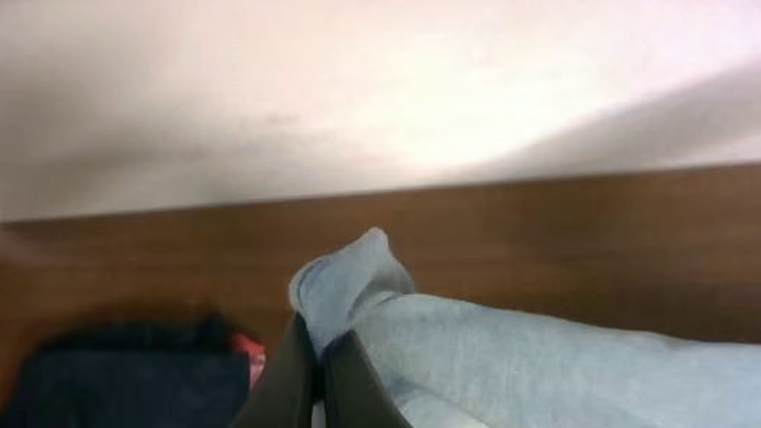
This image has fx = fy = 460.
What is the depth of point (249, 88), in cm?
46.4
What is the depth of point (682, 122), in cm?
50.9
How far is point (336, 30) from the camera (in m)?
0.400
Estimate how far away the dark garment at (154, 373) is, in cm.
49.9
